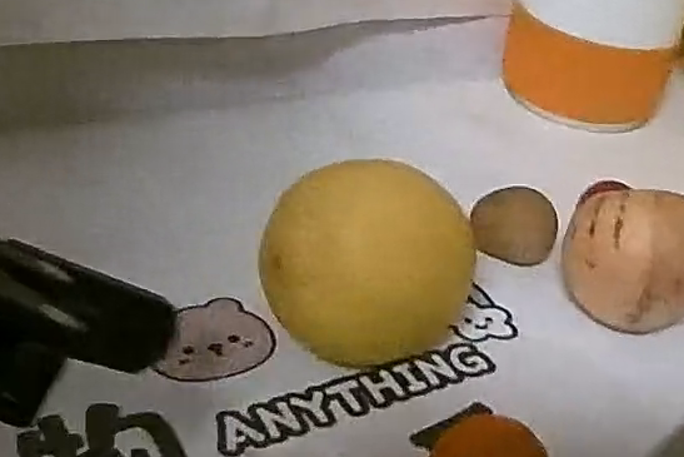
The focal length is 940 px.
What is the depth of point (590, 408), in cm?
26.8
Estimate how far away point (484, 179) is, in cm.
37.0
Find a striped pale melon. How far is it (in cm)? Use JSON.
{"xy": [642, 264], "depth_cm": 27.6}
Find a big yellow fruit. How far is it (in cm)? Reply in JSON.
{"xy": [367, 277], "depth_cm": 23.6}
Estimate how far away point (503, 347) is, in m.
0.286
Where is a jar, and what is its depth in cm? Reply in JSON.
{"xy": [598, 20], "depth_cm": 39.0}
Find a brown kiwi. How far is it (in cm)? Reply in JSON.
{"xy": [513, 227], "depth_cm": 31.6}
